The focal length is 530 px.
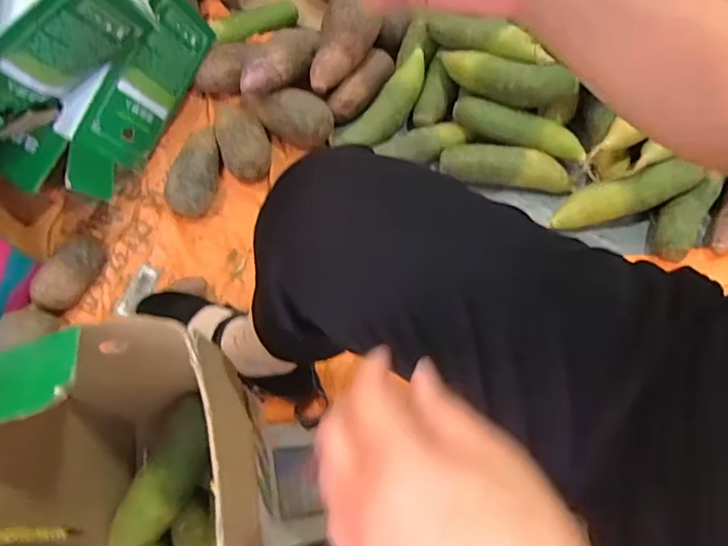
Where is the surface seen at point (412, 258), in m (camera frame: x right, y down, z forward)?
(0.035, -0.011, 0.386)

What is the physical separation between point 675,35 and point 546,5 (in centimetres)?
7.3

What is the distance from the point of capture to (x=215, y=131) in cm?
82.6

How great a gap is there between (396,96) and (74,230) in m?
0.532

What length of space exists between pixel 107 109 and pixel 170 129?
0.134 metres

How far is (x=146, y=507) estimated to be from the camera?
48.8 centimetres

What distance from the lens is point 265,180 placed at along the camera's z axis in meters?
0.823

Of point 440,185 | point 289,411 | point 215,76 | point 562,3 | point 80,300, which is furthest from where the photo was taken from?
point 215,76

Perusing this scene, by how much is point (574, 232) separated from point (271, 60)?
0.514 meters

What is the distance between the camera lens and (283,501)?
57.8 cm

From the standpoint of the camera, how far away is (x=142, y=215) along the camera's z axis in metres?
0.812

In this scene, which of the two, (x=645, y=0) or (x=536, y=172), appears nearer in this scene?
(x=645, y=0)

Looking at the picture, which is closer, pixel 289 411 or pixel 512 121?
pixel 289 411

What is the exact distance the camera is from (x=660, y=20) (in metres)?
0.285

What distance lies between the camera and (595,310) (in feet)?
1.179

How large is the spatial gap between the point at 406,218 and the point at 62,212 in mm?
678

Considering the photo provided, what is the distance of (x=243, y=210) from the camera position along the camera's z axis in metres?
0.813

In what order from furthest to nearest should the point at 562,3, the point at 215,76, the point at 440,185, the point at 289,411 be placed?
1. the point at 215,76
2. the point at 289,411
3. the point at 440,185
4. the point at 562,3

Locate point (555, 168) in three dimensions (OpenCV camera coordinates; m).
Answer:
(0.284, -0.155, 0.788)

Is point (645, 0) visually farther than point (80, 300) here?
No

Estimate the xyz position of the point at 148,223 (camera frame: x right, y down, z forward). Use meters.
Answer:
(-0.328, -0.075, 0.808)

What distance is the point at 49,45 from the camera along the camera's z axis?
0.636 metres

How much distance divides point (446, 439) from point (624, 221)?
2.243 ft
